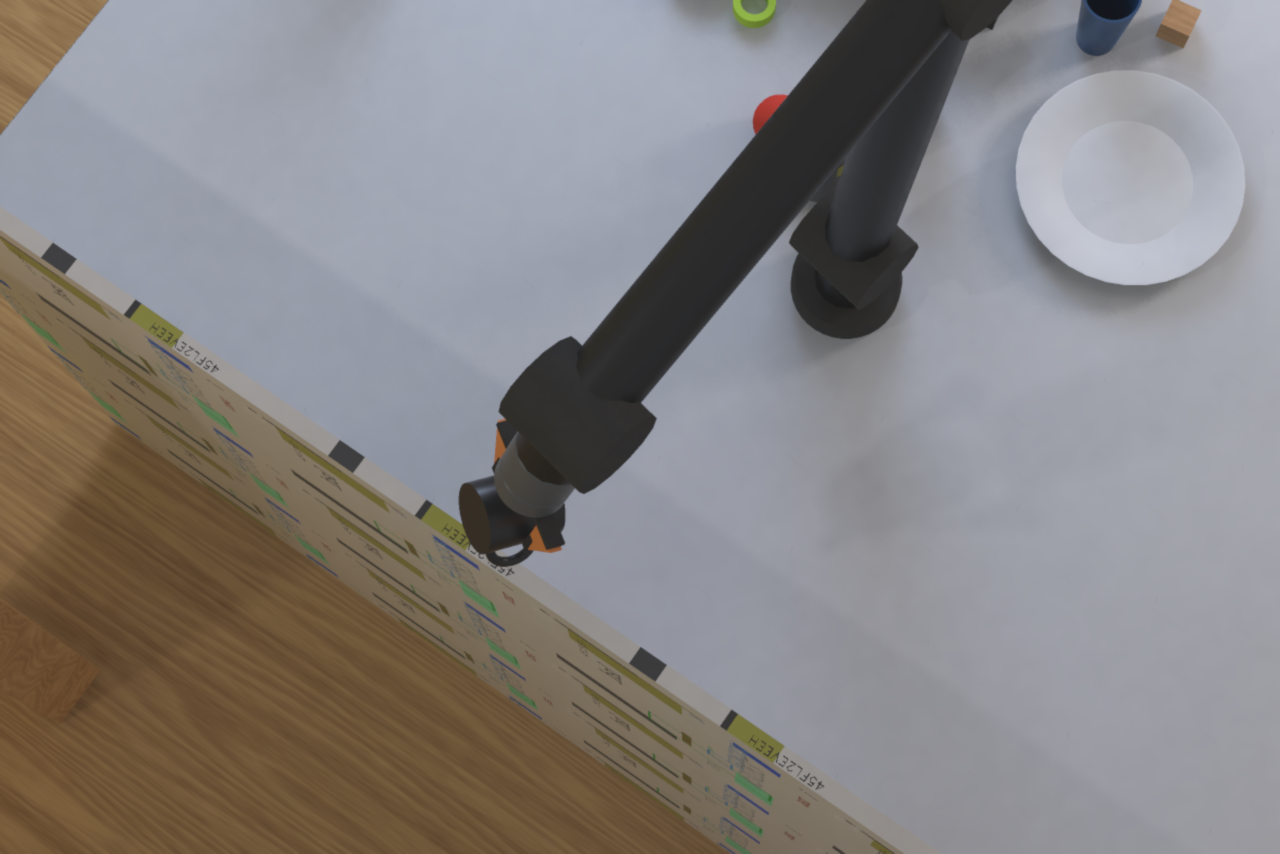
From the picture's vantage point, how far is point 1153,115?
2.782 metres

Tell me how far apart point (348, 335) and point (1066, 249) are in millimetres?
800

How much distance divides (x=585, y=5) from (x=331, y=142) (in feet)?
1.085

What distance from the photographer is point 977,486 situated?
2.686 metres

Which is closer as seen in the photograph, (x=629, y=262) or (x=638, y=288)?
(x=638, y=288)

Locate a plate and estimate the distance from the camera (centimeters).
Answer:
(1130, 177), 276.8 centimeters

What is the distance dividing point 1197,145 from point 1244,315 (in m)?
0.201

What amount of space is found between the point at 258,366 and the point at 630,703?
553mm

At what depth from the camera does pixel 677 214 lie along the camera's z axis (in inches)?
109.10

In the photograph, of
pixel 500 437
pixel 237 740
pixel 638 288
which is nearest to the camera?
pixel 638 288

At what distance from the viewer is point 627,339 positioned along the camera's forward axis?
2.082 metres

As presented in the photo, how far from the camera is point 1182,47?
2808 mm

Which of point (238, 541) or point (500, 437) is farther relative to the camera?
point (238, 541)

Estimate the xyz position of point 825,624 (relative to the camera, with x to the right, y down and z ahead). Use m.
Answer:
(0.199, 0.211, 2.651)

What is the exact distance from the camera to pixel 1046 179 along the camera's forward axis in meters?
2.763

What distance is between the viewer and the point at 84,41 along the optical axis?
283.8 centimetres

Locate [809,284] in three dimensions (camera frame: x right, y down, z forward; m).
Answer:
(0.186, -0.156, 2.711)

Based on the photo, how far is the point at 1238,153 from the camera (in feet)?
9.033
